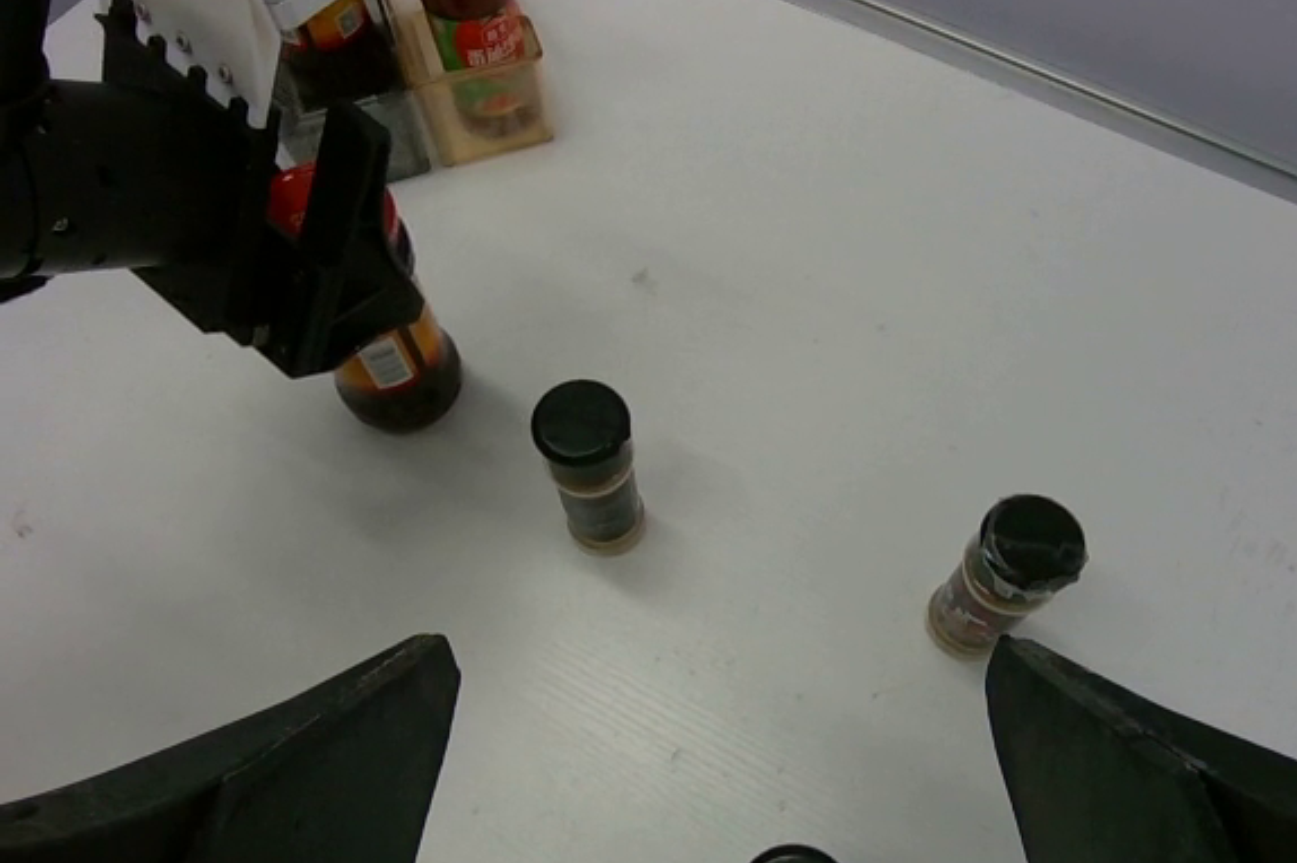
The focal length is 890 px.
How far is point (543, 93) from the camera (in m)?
0.532
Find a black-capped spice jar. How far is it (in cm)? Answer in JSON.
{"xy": [579, 419], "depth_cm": 36.4}
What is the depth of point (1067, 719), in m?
0.113
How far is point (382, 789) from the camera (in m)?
0.119
